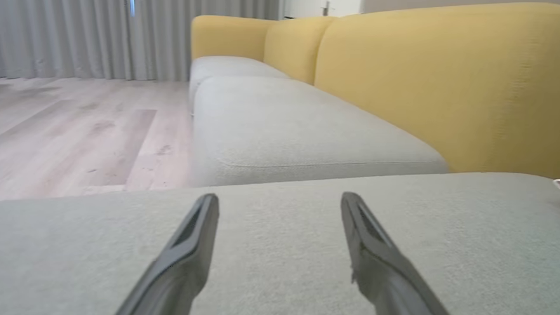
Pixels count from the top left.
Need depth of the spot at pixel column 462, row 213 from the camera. It's 35.9 cm away.
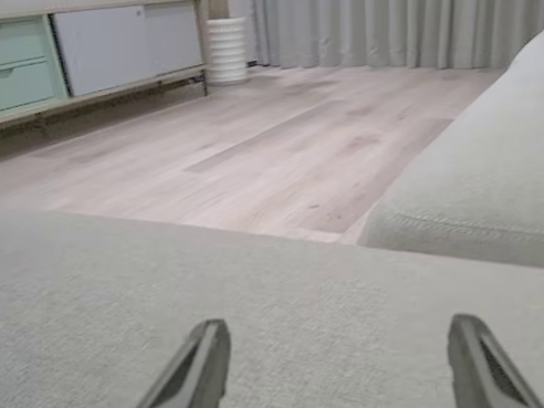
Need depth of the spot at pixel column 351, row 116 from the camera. It's 241.7 cm away.
